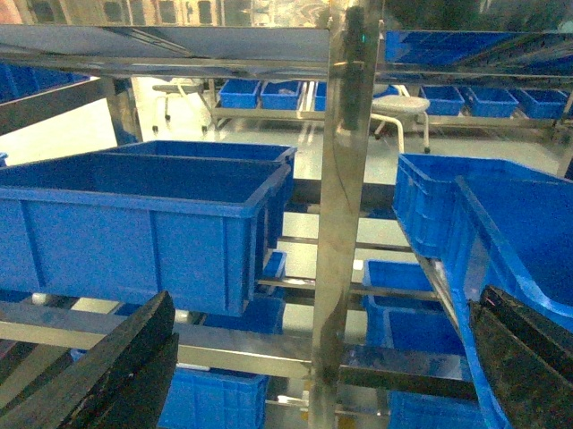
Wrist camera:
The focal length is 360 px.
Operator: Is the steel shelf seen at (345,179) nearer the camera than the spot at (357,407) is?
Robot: yes
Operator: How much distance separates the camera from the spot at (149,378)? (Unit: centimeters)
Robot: ~8.5 cm
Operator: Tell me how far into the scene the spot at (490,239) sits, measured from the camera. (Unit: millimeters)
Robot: ~429 mm
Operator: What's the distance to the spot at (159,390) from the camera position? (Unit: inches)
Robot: ~3.6 in
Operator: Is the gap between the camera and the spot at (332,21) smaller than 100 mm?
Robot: no
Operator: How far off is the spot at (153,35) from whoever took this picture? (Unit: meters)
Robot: ~0.350 m
